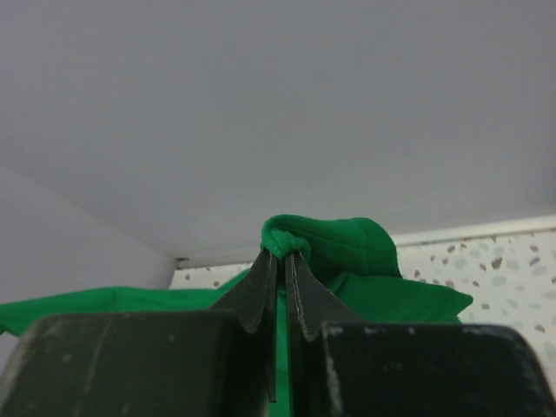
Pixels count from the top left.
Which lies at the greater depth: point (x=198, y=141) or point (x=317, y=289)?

point (x=198, y=141)

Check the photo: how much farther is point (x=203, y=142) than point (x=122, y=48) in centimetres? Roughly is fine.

11

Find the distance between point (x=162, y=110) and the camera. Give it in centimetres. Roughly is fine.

45

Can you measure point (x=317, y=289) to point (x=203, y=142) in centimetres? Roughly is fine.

43

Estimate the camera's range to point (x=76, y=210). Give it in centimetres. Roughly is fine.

78

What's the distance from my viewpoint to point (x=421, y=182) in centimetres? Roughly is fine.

48

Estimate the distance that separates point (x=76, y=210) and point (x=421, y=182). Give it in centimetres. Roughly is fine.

74

